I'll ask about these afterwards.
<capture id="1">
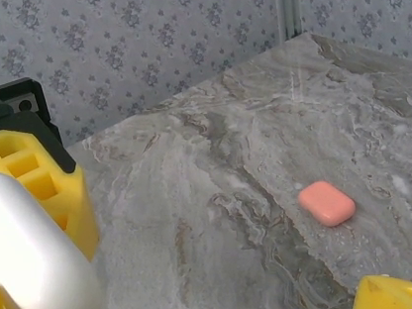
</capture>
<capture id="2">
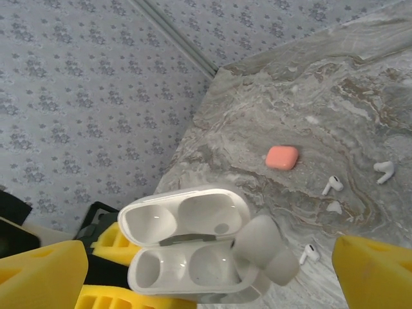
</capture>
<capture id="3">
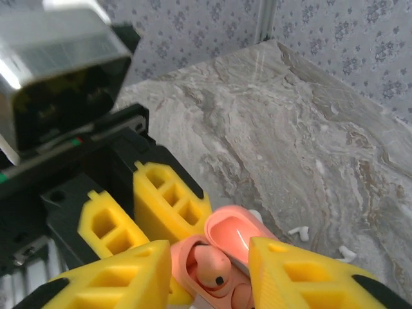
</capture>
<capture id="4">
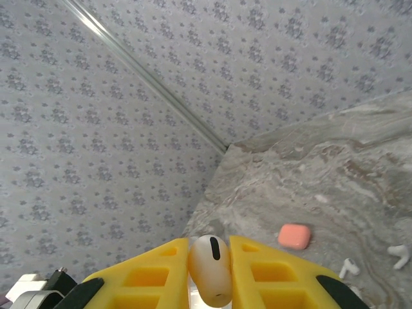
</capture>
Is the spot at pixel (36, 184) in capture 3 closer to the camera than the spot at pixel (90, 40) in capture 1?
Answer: yes
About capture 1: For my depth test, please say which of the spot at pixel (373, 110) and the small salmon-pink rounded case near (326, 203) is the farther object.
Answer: spot at pixel (373, 110)
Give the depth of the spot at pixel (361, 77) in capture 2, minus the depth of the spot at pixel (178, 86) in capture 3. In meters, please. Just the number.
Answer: -0.203
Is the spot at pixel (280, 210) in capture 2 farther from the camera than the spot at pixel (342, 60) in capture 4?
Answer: no
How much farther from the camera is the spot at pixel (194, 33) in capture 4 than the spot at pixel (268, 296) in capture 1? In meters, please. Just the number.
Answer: 0.283
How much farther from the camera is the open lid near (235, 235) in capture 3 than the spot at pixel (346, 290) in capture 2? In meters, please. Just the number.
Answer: 0.024
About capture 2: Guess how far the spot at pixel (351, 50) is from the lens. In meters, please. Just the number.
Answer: 0.488
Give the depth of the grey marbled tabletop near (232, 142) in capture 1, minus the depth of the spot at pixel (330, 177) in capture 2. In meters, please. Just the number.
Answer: 0.220
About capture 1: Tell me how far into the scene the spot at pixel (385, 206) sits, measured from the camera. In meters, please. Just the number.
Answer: 0.447
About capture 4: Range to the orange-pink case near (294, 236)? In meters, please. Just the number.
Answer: 0.449
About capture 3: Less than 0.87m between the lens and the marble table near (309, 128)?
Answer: yes
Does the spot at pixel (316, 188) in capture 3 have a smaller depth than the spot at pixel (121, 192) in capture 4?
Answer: yes
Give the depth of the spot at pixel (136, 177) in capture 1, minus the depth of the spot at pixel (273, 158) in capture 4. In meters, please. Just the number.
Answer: -0.108
